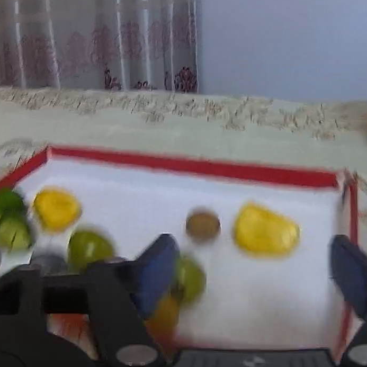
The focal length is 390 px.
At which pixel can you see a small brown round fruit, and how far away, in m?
(202, 224), 0.302 m

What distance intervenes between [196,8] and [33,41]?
1.941 ft

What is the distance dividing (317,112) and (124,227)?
0.359 metres

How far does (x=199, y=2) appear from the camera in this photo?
128.5 cm

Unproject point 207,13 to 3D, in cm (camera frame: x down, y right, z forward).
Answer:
(-59.0, 6.7, 128.4)

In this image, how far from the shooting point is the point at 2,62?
0.996 meters

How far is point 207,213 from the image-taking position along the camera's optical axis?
0.308 m

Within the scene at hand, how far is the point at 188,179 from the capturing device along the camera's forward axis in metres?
0.371

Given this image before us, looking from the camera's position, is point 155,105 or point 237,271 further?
point 155,105

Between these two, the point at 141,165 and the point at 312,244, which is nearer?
the point at 312,244

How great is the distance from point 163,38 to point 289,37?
449 mm

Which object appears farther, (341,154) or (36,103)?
(36,103)

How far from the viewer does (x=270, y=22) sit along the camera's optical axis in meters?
1.147

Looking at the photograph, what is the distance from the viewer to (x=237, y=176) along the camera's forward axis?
354 mm

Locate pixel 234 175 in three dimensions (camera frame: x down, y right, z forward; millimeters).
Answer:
(-8, 46, 354)

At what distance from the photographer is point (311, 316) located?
235 millimetres

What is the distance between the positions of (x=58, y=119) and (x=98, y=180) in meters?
0.234

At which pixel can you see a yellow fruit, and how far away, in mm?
(267, 231), 281 mm

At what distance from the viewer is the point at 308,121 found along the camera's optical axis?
52.5 centimetres
